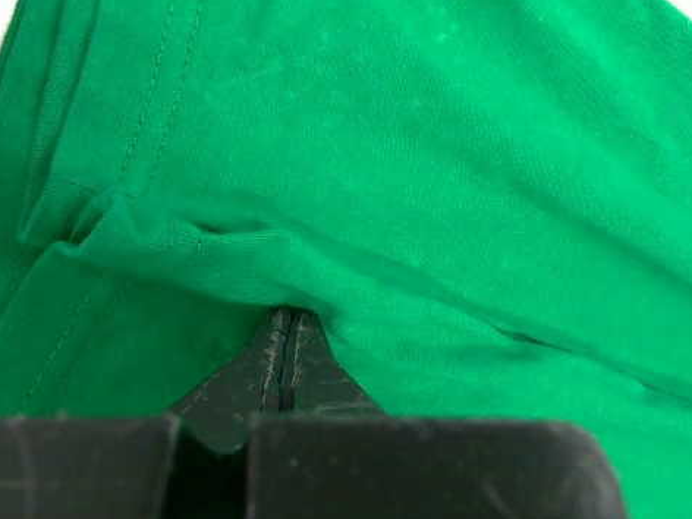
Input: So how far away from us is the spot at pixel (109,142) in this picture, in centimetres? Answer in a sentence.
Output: The spot at pixel (109,142) sits 12.3 centimetres from the camera.
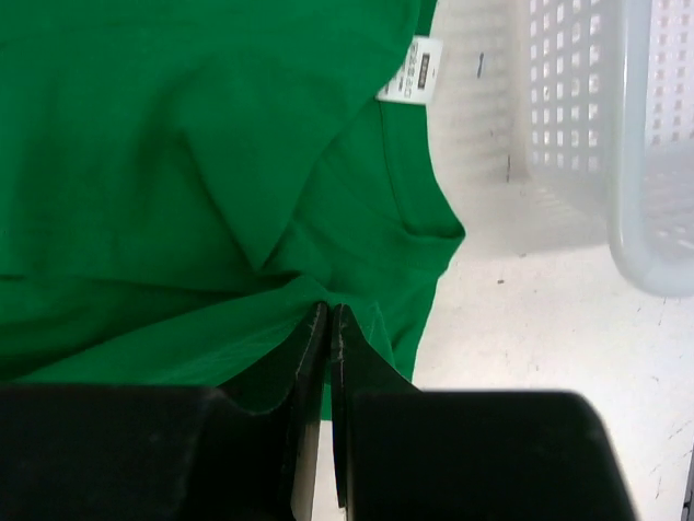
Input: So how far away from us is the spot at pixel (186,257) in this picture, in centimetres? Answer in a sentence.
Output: The spot at pixel (186,257) sits 21.7 centimetres from the camera.
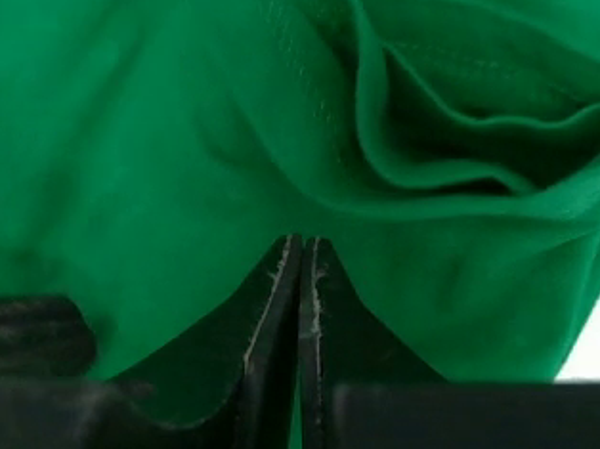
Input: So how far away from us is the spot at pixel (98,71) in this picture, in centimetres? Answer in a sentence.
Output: The spot at pixel (98,71) sits 18.1 centimetres from the camera.
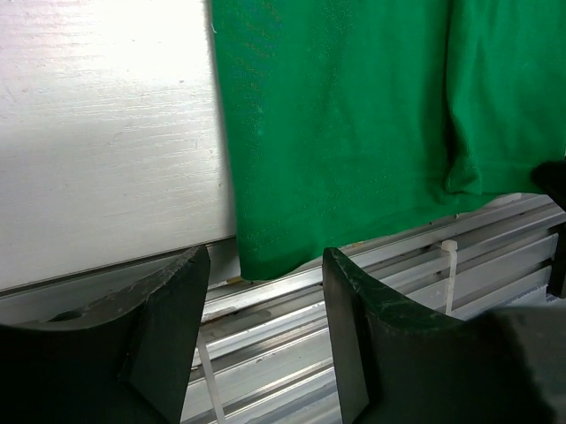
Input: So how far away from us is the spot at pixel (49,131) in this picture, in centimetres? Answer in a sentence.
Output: The spot at pixel (49,131) sits 11.0 centimetres from the camera.
